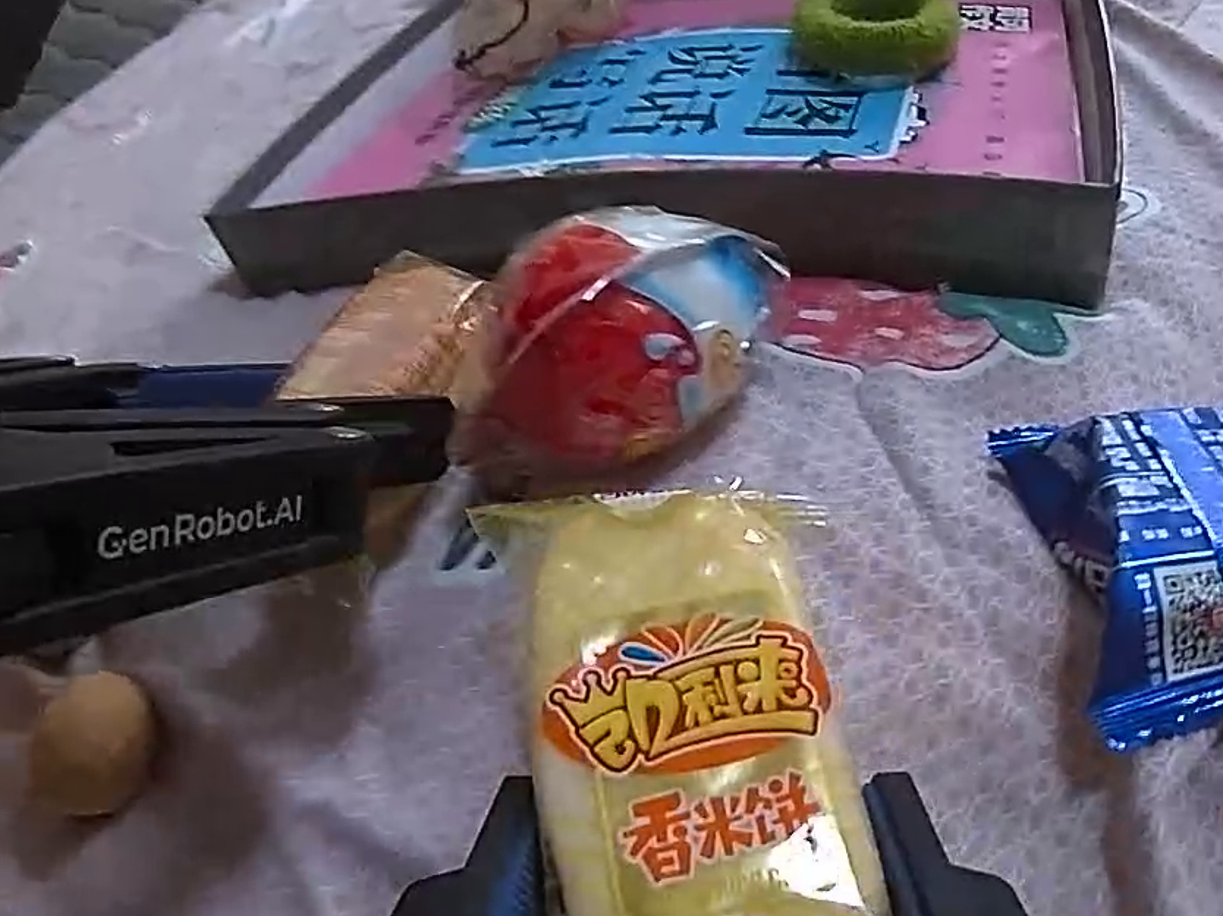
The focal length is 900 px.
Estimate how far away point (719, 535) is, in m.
0.12
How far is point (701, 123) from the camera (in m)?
0.29
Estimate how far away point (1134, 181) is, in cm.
23.7
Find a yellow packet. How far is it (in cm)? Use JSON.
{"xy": [716, 869], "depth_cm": 9.6}
